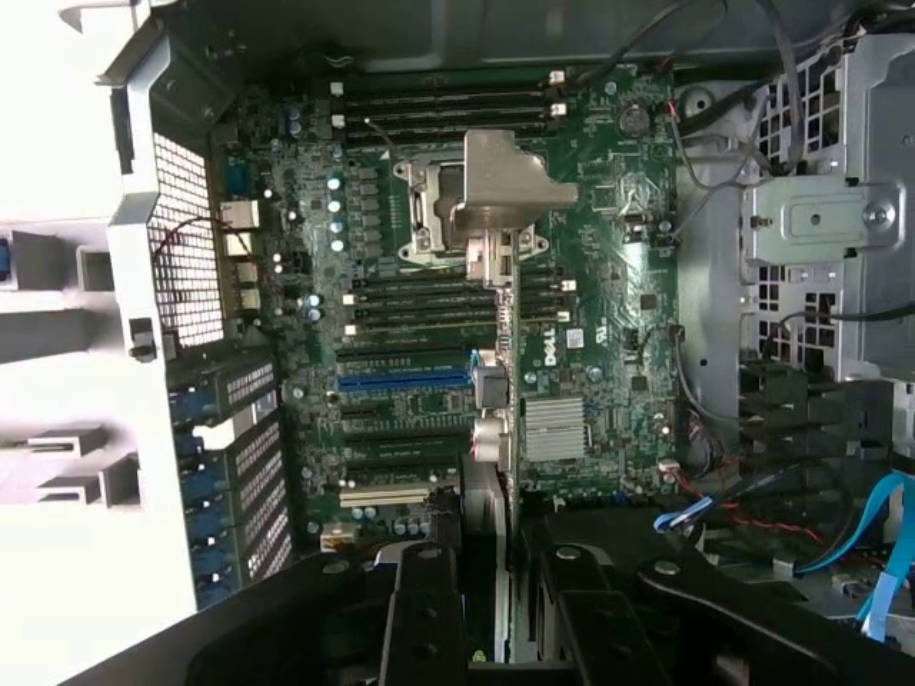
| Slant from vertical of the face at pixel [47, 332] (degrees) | 4 |
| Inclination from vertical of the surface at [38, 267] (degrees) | 2 |
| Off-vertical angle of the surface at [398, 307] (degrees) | 87 |
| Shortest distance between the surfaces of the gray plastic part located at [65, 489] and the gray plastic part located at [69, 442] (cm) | 1.9 |
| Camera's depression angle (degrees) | 84 |
